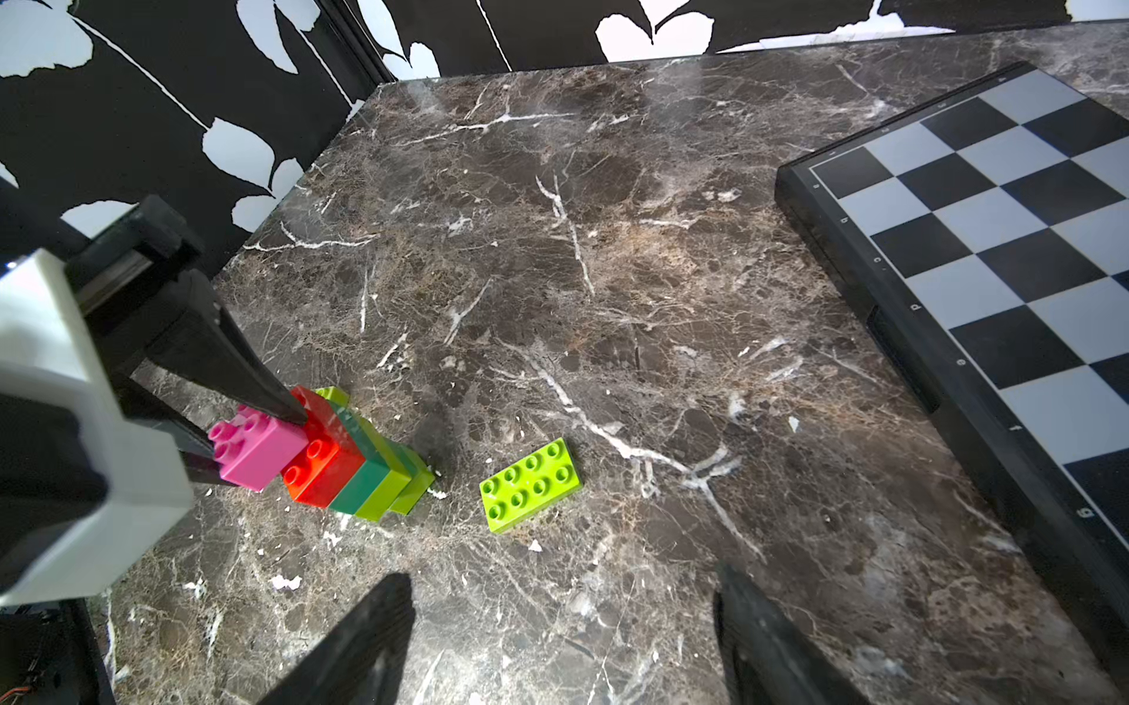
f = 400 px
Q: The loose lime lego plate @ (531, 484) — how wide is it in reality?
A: ~1.3 inches.
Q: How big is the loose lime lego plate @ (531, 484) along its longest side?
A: ~2.5 inches.
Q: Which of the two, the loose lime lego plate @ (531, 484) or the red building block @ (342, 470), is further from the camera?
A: The loose lime lego plate.
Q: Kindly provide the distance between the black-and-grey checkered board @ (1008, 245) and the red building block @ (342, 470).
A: ~14.0 inches.
